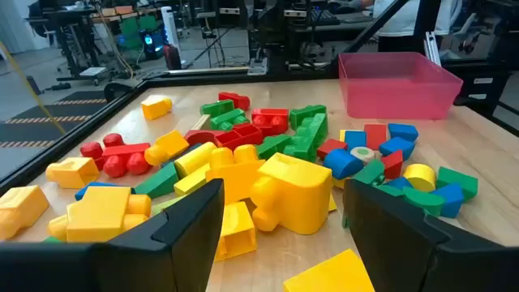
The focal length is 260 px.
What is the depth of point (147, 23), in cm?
463.5
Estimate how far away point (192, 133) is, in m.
0.406
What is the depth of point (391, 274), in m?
0.076
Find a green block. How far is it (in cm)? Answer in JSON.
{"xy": [156, 186], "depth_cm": 32.2}
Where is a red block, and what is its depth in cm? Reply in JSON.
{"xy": [375, 130], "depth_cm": 39.6}
